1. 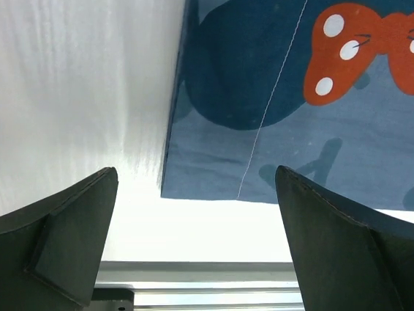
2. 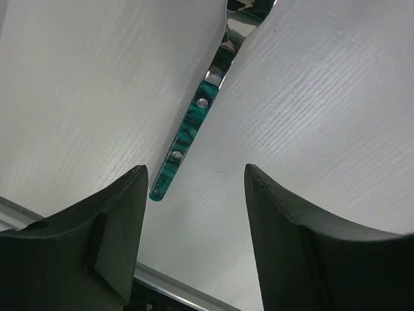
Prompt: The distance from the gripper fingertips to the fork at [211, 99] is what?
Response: 49 millimeters

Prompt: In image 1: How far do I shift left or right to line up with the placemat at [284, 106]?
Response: right 47 millimeters

